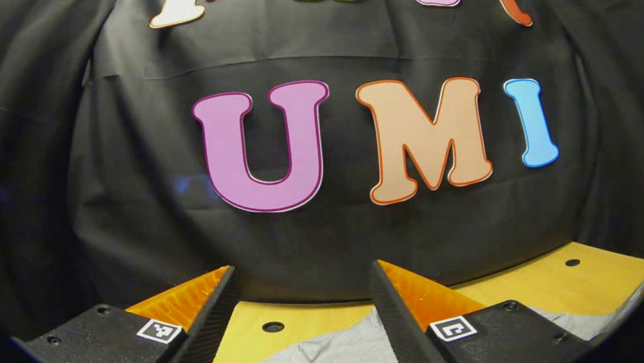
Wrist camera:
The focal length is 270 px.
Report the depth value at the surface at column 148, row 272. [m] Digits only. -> 0.561
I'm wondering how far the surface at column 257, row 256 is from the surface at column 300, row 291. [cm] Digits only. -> 15.7
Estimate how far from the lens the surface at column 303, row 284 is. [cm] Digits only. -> 62.3
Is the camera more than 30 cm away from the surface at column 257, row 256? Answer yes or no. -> Yes
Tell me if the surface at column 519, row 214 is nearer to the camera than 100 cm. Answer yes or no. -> Yes
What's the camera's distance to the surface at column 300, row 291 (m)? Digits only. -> 0.628
